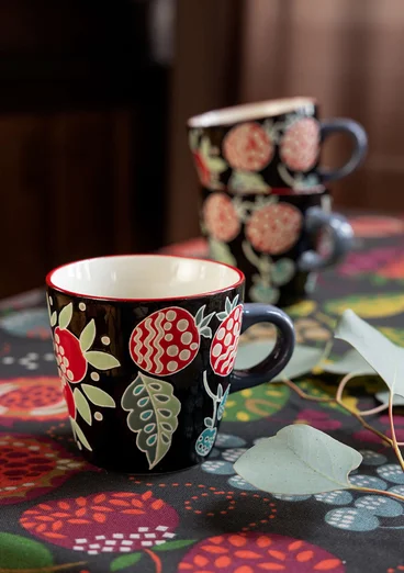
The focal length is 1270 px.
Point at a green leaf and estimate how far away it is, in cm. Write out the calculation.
Position in the image: (299, 462)
Edge pixels: (234, 464), (361, 460)
Size in pixels = sqrt((361 - 234)^2 + (464 - 460)^2) = 127 px
Physical size ≈ 5.4 cm
Depth = focal length * physical size / size in pixels = 1270 * 5.4 / 127 = 54.0 cm
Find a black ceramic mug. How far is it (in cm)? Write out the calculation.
Position in the image: (154, 356)
Edge pixels: (86, 457), (213, 261)
Size in pixels = sqrt((213 - 86)^2 + (457 - 261)^2) = 234 px
Physical size ≈ 10.4 cm
Depth = focal length * physical size / size in pixels = 1270 * 10.4 / 234 = 56.4 cm
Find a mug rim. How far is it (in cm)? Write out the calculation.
Position in the image: (144, 299)
Edge pixels: (45, 281), (245, 279)
Size in pixels = sqrt((245 - 45)^2 + (281 - 279)^2) = 200 px
Physical size ≈ 9.1 cm
Depth = focal length * physical size / size in pixels = 1270 * 9.1 / 200 = 57.8 cm
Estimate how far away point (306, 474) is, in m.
0.530
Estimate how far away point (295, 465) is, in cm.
53.4
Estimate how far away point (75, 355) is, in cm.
56.6
